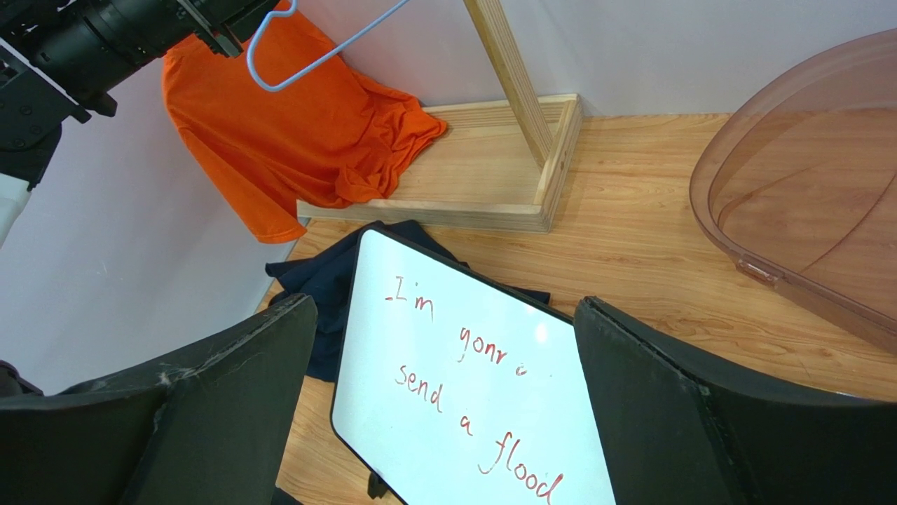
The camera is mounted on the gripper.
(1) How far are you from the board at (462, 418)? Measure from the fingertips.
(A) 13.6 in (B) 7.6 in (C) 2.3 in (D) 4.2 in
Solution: (A)
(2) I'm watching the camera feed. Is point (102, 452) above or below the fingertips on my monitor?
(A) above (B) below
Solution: (B)
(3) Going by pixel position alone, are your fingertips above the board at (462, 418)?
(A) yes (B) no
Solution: (A)
